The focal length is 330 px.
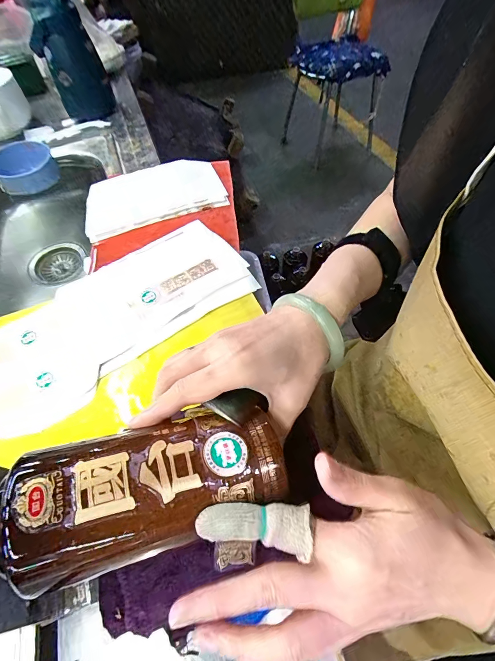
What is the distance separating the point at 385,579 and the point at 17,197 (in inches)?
30.77

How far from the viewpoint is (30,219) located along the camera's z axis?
0.634 metres

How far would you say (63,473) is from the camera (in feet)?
0.581

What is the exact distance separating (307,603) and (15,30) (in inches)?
57.54

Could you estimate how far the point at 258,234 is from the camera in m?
1.716

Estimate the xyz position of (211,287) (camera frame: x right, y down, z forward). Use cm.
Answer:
(-4.6, -5.3, 41.2)

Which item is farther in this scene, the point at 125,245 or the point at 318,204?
the point at 318,204

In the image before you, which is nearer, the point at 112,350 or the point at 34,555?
the point at 34,555

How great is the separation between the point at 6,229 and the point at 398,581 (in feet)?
2.540

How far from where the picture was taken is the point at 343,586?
17.1 centimetres

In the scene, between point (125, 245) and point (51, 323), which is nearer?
point (51, 323)

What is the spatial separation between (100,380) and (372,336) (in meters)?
0.303

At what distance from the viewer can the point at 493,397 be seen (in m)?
0.159

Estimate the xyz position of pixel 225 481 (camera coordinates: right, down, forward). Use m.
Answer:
(-0.014, 0.092, 0.193)

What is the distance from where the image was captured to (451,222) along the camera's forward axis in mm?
210

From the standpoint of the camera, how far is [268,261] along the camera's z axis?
1078mm

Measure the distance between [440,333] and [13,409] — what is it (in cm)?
40.0

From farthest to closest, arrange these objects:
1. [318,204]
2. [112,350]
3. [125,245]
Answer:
[318,204]
[125,245]
[112,350]

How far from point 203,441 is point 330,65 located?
2120 mm

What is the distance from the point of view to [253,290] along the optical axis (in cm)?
41.1

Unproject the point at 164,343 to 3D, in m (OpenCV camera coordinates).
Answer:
(-0.096, 0.016, 0.374)

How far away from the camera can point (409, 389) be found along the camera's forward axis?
10.80 inches

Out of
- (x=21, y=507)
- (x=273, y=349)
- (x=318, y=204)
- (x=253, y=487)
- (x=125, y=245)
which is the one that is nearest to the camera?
(x=21, y=507)
